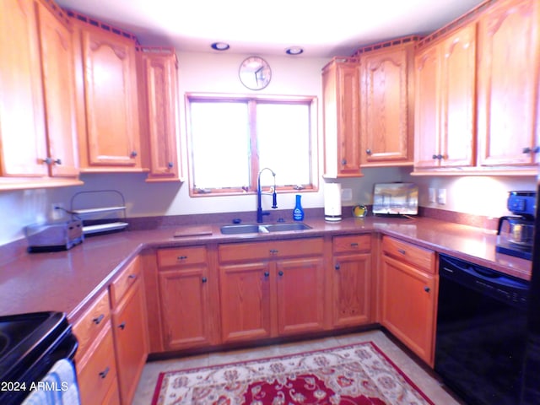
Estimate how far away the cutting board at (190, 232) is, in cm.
210.7
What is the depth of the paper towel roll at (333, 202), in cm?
241.4
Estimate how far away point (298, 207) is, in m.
2.496
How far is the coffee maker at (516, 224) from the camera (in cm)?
136.1
